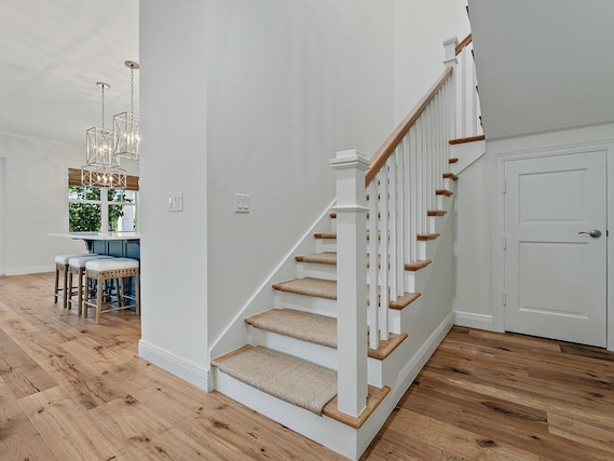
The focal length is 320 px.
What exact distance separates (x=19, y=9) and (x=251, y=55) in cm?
235

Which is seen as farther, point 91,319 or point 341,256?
point 91,319

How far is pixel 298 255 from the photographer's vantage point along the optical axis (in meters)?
2.60

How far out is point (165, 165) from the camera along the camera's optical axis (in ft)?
7.06

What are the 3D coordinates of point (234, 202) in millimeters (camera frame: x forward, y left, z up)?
(2051, 450, 176)

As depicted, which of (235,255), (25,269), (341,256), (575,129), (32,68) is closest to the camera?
(341,256)

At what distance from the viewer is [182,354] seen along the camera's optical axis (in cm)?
208

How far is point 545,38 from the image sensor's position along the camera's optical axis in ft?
6.28

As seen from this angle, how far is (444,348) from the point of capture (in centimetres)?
245

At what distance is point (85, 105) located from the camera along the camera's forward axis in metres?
4.96

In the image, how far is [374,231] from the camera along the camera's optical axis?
4.95ft

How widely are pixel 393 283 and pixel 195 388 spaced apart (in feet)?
4.34

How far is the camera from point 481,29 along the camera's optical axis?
201cm

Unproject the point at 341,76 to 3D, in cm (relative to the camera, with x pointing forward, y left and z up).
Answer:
(312, -34, 150)

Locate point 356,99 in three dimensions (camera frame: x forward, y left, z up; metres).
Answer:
(3.36, -0.53, 1.37)

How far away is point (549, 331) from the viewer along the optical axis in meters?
2.58

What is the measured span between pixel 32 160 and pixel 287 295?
6.89 meters

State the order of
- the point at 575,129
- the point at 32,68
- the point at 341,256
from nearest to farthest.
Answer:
the point at 341,256
the point at 575,129
the point at 32,68

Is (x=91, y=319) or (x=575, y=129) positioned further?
(x=91, y=319)

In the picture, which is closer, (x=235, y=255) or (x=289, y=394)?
(x=289, y=394)

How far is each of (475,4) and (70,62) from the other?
413 cm

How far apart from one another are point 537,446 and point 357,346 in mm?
926

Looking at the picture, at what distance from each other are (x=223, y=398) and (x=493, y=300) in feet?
7.69
